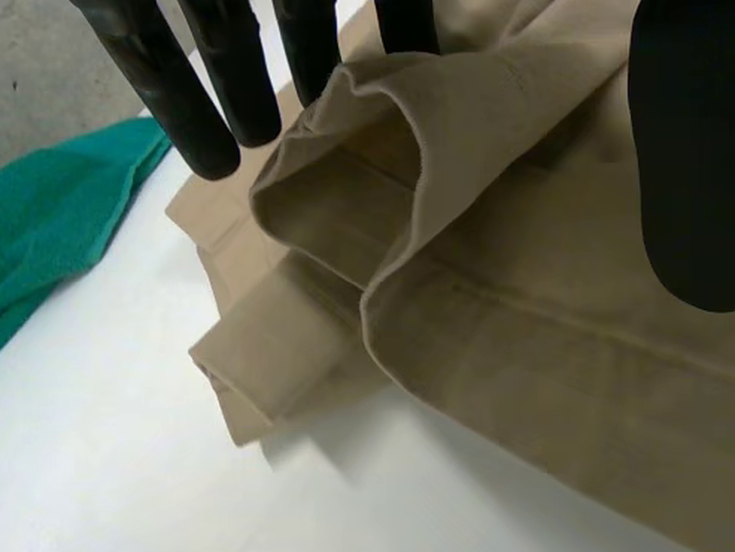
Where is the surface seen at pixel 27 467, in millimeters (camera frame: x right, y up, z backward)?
(-180, -102, -323)

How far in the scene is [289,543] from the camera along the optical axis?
18.6 centimetres

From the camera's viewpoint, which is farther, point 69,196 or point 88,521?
point 69,196

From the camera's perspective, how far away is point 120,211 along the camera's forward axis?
0.44 m

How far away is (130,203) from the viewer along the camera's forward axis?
1.473ft

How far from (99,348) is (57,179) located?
0.18 m

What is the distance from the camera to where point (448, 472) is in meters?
0.16

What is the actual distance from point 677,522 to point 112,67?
0.65 m

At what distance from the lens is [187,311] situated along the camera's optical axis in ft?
1.01

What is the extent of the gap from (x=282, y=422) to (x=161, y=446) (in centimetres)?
7.1

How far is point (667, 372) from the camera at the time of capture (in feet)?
0.44

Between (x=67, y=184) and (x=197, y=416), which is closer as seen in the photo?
(x=197, y=416)

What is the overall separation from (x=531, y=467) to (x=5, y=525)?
28.0 centimetres

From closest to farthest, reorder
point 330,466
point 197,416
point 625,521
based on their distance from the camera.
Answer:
point 625,521, point 330,466, point 197,416

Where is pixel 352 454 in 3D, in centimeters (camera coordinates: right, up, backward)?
(-0.5, -5.7, -18.8)

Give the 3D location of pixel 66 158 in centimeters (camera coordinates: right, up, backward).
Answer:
(-23.3, 9.1, -46.6)

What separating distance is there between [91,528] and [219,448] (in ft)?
0.25

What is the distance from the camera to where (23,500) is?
306 millimetres

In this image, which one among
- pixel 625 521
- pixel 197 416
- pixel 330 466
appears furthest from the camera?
pixel 197 416

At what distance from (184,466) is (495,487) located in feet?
0.46

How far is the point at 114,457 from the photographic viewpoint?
0.28 m

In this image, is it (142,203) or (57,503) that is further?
(142,203)

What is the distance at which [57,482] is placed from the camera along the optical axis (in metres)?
0.29
